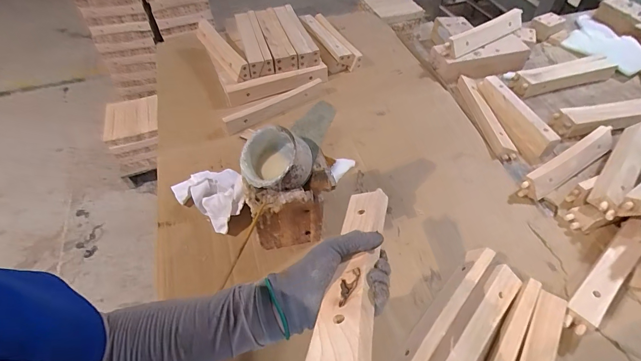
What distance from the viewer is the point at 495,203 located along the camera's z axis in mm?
611

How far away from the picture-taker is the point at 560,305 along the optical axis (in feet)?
1.515

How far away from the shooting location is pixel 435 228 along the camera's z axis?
0.580 meters

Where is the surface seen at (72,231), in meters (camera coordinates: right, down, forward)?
(-1.066, 0.220, 1.452)

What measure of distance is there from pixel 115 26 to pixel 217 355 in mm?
1673

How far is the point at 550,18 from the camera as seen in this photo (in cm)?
94.2

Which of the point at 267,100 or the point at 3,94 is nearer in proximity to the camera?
the point at 267,100

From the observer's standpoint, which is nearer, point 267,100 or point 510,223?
point 510,223

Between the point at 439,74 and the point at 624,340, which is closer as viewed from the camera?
the point at 624,340

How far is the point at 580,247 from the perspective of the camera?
0.556 metres

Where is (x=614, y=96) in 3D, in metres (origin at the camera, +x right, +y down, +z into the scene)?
(0.706, -0.202, 0.813)

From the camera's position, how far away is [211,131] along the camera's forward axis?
0.715m

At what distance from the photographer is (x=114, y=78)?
1697mm

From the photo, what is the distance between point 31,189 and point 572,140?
2.035 metres

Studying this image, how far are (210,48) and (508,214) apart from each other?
729 mm

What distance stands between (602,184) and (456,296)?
0.336 meters

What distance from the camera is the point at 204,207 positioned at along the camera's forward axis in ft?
1.877

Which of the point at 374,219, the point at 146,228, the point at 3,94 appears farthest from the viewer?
the point at 3,94

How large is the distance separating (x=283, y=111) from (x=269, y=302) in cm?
51.4

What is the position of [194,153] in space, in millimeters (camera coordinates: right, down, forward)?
(-249, -54, 669)

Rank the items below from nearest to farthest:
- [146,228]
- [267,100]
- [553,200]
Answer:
[553,200], [267,100], [146,228]

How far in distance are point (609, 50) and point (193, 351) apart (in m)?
1.144

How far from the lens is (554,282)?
20.42 inches
